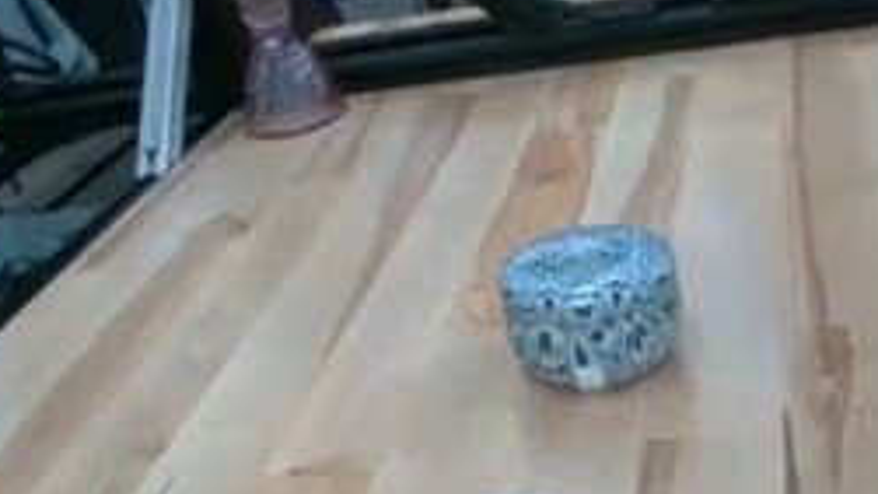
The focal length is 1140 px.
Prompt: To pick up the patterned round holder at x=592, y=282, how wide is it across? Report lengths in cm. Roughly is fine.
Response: 6

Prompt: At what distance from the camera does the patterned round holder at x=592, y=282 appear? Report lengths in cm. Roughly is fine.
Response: 38

